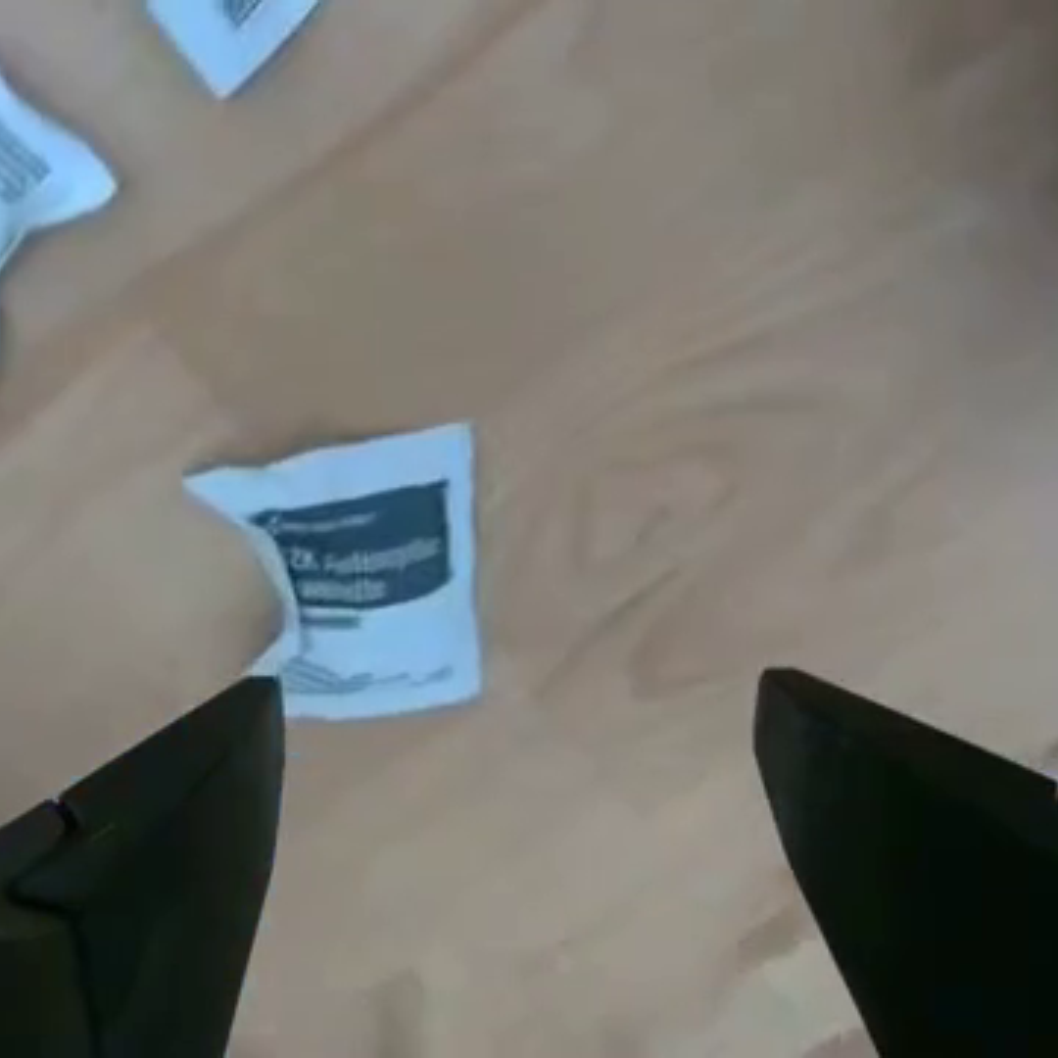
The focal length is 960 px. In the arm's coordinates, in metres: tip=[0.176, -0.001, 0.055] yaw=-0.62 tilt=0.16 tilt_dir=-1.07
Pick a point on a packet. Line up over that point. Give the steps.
Packet: pixel (351, 568)
Going straight down, the gripper lands at: (432, 505)
Gap right in the image ≈ -0.014 m
Gap up in the image ≈ -0.011 m
Image right, in the arm's axes = (cos(yaw), sin(yaw)) = (cos(-0.62), sin(-0.62)) = (0.814, -0.581)
Image up, in the arm's axes = (-sin(yaw), cos(yaw)) = (0.581, 0.814)
Move = gap right × image right + gap up × image up = -0.014 × (0.814, -0.581) + (-0.011) × (0.581, 0.814) = (-0.018, -0.001) m
Target = tip + move = (0.176, -0.001) + (-0.018, -0.001) = (0.158, -0.002) m
Length of the move = √((-0.018)² + (-0.001)²) = 0.018 m
Lined up already (within 0.02 m)? 0.018 < 0.02, so yes
